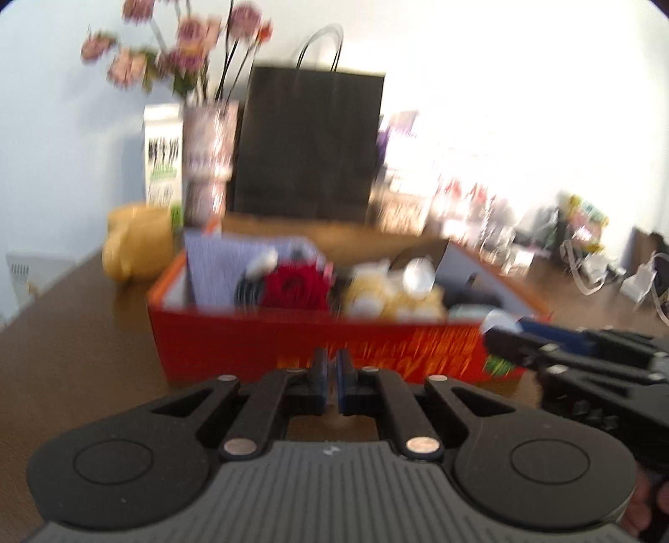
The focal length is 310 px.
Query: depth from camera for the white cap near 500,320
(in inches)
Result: 7.0
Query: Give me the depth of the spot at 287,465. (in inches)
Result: 2.1
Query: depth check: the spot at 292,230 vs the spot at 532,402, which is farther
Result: spot at 292,230
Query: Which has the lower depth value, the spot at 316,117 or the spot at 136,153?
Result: spot at 316,117
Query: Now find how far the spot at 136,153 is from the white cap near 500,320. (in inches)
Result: 30.9
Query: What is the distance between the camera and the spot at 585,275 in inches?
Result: 23.9
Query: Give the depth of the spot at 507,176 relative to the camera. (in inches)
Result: 26.4
